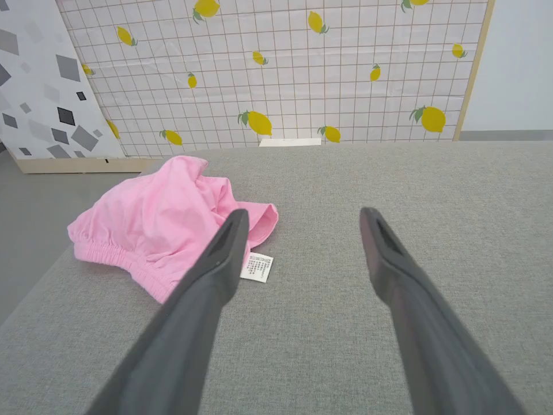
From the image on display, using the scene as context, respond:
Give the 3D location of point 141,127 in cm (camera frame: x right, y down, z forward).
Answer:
(-50.0, -30.2, 106.0)

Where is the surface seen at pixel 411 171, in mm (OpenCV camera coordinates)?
(185, -50, 374)

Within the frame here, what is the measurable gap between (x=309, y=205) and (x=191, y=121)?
0.823 meters

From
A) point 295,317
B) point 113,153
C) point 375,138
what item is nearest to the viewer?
point 295,317

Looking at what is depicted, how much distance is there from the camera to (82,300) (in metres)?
0.284

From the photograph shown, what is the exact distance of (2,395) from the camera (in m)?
0.226

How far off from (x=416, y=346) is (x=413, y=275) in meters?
0.019

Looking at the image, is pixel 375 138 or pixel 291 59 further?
pixel 375 138

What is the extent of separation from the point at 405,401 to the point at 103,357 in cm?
23.2

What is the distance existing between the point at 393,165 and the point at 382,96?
0.586 m

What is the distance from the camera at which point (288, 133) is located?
99.6 cm

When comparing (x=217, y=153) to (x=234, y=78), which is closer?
(x=217, y=153)

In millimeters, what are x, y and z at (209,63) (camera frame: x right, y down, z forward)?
(-211, -456, 878)

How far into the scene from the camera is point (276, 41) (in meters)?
0.812

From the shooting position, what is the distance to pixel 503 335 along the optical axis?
0.200 m

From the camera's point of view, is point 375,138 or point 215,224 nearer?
point 215,224

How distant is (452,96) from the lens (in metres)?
0.839

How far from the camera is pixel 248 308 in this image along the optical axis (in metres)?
0.246

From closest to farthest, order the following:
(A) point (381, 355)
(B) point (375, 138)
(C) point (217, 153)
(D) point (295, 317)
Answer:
(A) point (381, 355) → (D) point (295, 317) → (C) point (217, 153) → (B) point (375, 138)

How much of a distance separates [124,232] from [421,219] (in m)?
0.304

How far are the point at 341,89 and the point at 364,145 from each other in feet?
1.604

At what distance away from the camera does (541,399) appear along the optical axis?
0.170m

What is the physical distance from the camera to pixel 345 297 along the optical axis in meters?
0.240
